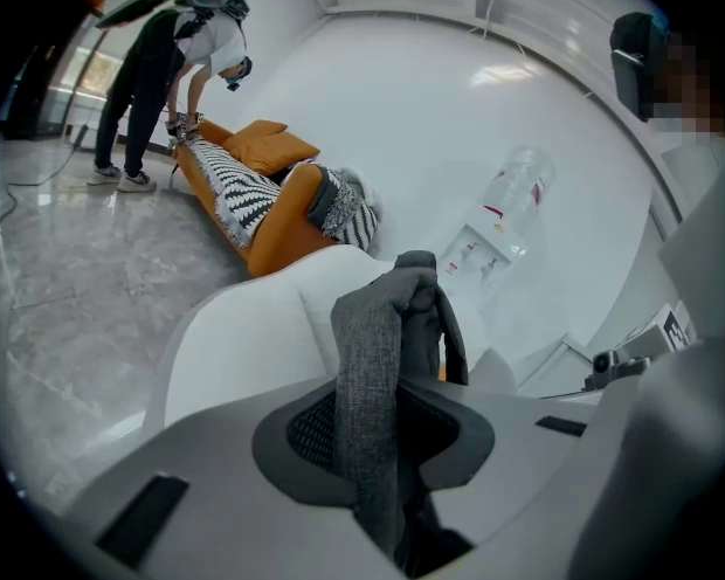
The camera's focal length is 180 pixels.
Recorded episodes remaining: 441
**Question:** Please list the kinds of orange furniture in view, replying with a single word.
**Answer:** Sofa

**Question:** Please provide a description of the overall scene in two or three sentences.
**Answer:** The wide-angle view shows an indoor room with a glossy grey floor and white walls, where a person bends over an orange sofa covered with a black-and-white patterned throw. A water dispenser with a clear bottle stands to the right, and part of another person, with the face obscured, is visible at the upper right edge. Grey fabric and pale, smooth surfaces occupy the foreground.

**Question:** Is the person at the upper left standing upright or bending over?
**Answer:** The person at the upper left is bending over.

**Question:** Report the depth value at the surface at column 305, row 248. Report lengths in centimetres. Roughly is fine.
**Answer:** Approximately 55 centimetres.

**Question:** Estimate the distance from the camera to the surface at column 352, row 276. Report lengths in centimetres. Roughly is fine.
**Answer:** Maybe 32 centimetres.

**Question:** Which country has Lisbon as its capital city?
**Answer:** Lisbon is the capital city of Portugal.

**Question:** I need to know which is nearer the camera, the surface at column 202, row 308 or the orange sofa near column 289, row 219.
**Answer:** the surface at column 202, row 308

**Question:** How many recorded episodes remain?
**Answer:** There are 441 recorded episodes remaining.

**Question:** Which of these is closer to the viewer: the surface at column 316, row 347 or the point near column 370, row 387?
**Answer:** The point near column 370, row 387 is closer to the camera.

